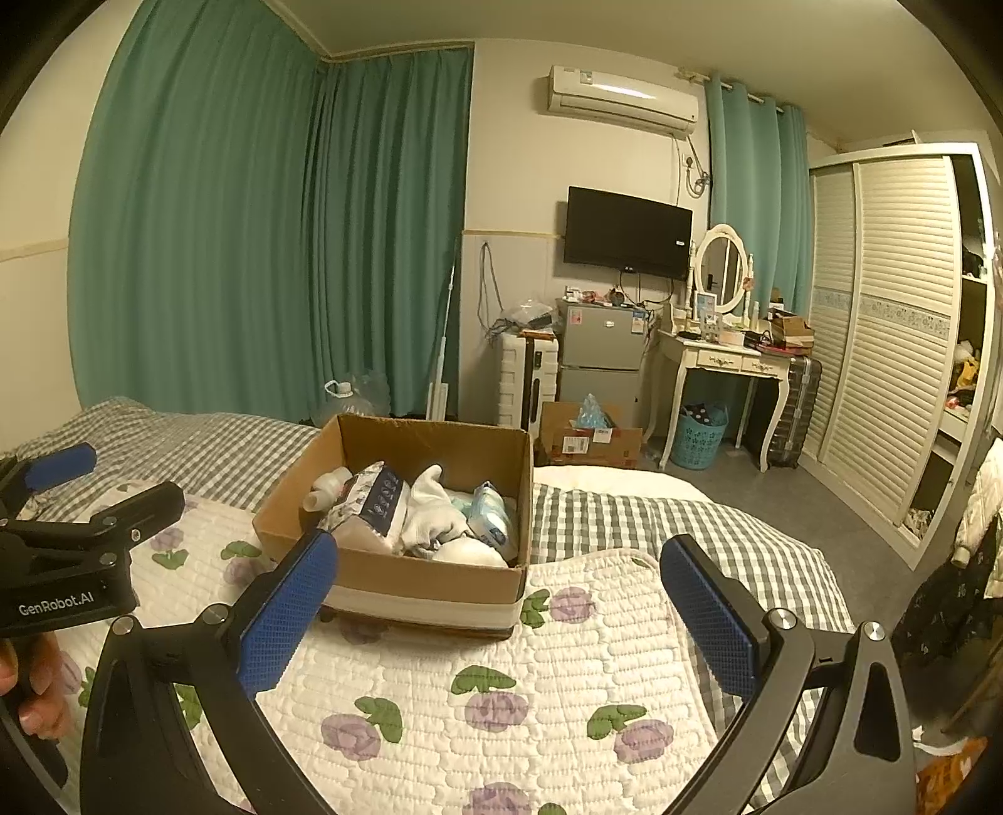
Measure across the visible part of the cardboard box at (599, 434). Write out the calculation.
True size ≈ 45.8 cm
Edge pixels: (540, 432), (642, 437)
Size in the image = √((642 − 540)² + (437 − 432)²) = 102 px
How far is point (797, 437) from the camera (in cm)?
183.0
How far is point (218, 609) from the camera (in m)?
0.061
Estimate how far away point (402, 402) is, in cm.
229.1
